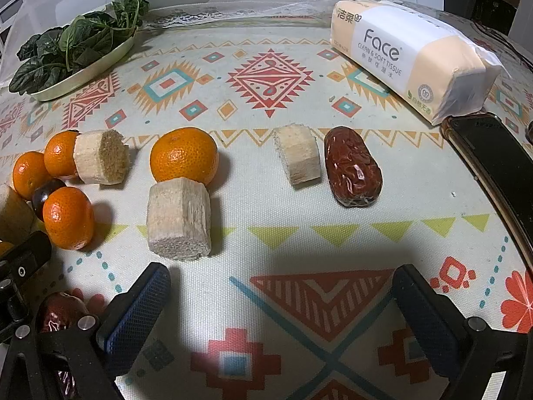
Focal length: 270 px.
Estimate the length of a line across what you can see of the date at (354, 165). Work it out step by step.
True size ~ 2.4 cm
Edges: (327, 172), (375, 160)
Size in the image = sqrt((375 - 327)**2 + (172 - 160)**2) = 49 px
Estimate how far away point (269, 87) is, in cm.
20.2
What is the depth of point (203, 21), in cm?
29.0
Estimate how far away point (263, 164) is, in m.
0.154
